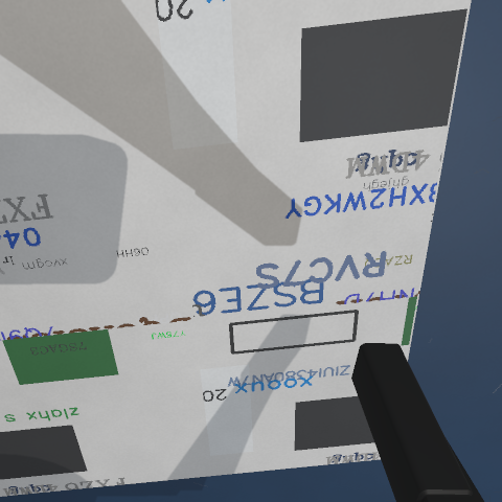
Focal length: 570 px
If I'm looking through this camera, how far away is the book? Give it in centimeters.
Answer: Roughly 15 centimeters.
Are the gripper and the book aligned to within 3.8 centimeters?
Answer: Yes.
How far apart sideways are the gripper tips and point (304, 169), and in what direction? Give it in centimeters.
Answer: Right 4 centimeters.
Work out how far point (8, 98) is from the camera's viewpoint. Give it in centimeters.
Answer: Roughly 13 centimeters.
With a tolerance of 3 centimeters, is the gripper pointed at point (8, 98)?
Answer: No.
